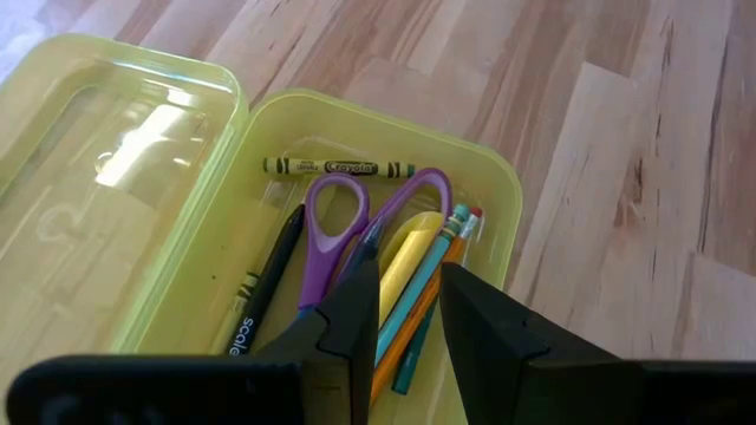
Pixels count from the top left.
- If the end effector travels 30 millimetres straight along where it's pointed, does it stop short of the yellow marker at (414, 237)? (yes/no)
- yes
- What lateral offset separates the orange pencil at (390, 360) from the gripper's fingertips (millimeters)?
- Should be 6 millimetres left.
- Should the gripper go up or down in the onboard camera view so it's aimed squarely at the orange pencil at (390, 360)?
- Direction: down.
- Is the gripper going to be short of the orange pencil at (390, 360) even after moving 80 millimetres in the direction it points? (yes/no)
- no
